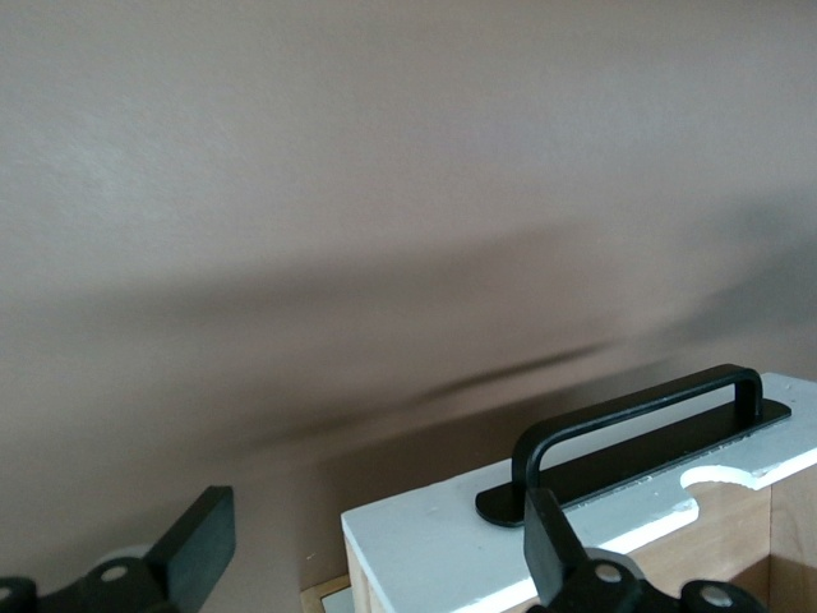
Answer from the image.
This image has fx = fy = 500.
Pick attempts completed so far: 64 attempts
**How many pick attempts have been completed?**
64 pick attempts have been completed so far.

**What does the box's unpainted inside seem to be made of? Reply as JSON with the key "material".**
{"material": "wood"}

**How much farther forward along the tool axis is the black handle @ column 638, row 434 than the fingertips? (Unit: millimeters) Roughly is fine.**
That'd be 102mm.

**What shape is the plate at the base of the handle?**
Long strip with rounded ends

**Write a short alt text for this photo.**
A gripper's two dark fingers reach toward a box with a handle on top, beside a plain wall with soft shadows.

